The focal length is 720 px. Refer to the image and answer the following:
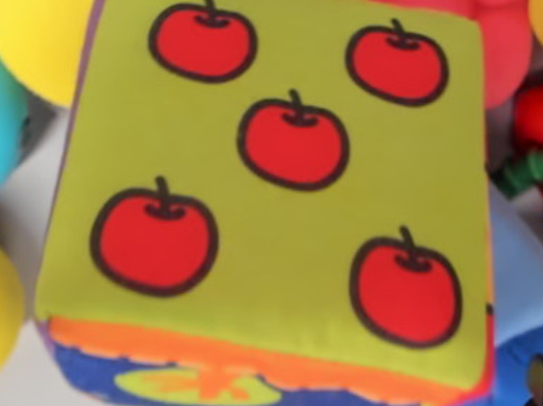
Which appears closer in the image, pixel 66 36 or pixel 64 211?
pixel 64 211

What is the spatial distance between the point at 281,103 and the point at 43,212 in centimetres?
15.3

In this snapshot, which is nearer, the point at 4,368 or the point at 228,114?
the point at 228,114

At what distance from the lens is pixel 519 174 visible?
23.6 centimetres

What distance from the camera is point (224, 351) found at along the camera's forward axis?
0.116 metres

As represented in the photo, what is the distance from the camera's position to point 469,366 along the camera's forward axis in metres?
0.121

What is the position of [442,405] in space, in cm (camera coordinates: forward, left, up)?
(13.4, -3.1, -3.7)

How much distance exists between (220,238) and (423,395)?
46mm

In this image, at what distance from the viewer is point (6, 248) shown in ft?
0.856

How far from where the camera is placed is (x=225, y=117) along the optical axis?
0.128 metres

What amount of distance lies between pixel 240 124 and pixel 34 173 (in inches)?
5.74

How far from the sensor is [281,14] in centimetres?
14.1

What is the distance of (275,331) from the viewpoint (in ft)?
0.375

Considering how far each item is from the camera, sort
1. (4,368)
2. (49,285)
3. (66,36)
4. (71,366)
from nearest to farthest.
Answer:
(49,285)
(71,366)
(66,36)
(4,368)

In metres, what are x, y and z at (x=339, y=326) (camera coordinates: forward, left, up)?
(0.116, -0.011, -0.020)

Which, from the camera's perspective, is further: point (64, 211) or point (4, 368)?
point (4, 368)

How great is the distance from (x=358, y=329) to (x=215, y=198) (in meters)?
0.032

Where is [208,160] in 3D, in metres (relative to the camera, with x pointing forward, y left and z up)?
(0.124, 0.011, 0.007)

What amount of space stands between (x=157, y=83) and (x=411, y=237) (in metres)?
0.053

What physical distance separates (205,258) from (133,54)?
42mm

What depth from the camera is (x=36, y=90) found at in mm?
195

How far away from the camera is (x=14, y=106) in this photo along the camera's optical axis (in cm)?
21.0

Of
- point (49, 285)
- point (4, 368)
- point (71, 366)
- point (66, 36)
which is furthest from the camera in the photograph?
point (4, 368)
